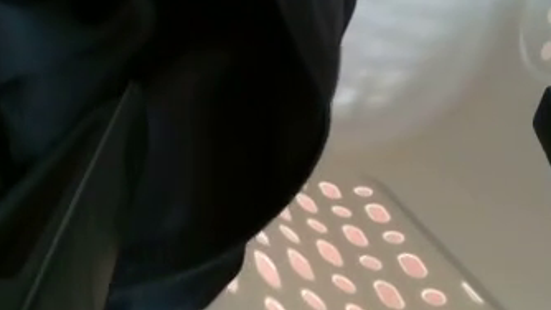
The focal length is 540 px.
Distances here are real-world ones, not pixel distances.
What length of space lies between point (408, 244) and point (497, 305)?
7.6cm

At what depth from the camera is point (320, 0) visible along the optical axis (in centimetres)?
18.5

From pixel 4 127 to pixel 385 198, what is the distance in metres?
0.32

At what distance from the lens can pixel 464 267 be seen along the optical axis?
0.35m

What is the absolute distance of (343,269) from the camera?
332mm

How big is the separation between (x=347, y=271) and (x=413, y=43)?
255 mm

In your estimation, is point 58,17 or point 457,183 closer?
point 58,17

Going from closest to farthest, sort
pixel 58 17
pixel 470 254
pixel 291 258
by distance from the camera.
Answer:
pixel 58 17 → pixel 291 258 → pixel 470 254

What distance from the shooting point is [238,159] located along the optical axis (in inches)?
7.05

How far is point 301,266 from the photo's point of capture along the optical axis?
30.4 centimetres

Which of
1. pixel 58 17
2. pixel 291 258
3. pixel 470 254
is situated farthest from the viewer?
pixel 470 254

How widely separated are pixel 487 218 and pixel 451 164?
0.234 ft

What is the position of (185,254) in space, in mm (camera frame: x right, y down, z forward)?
(-31, 34, 189)

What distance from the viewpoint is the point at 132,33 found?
0.16 meters

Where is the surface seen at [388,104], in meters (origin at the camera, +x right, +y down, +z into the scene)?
(0.109, -0.048, 0.506)

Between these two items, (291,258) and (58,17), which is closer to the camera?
(58,17)

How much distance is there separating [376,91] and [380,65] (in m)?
0.03

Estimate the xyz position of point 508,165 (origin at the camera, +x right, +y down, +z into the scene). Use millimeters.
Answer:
(183, 8, 410)

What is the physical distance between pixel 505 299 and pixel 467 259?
0.125ft

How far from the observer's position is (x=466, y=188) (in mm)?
412

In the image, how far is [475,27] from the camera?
0.49 metres

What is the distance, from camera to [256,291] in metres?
0.24
